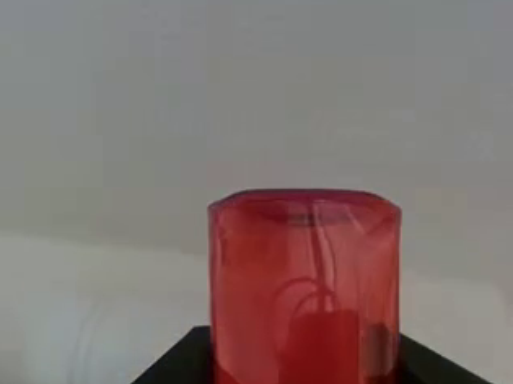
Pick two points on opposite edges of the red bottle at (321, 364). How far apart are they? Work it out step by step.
Physical size ≈ 3.0 cm
Endpoints: (215, 364), (394, 364)
Size in the image = 394 − 215 = 179 px
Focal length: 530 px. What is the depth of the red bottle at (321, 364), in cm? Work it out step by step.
Depth = focal length × physical size / size in the image = 530 × 3.0 / 179 = 8.9 cm
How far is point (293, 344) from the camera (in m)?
0.086
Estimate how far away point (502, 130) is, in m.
0.240
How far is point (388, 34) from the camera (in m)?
0.251
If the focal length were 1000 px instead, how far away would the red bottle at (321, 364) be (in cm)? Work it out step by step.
Depth = focal length × physical size / size in the image = 1000 × 3.0 / 179 = 16.8 cm
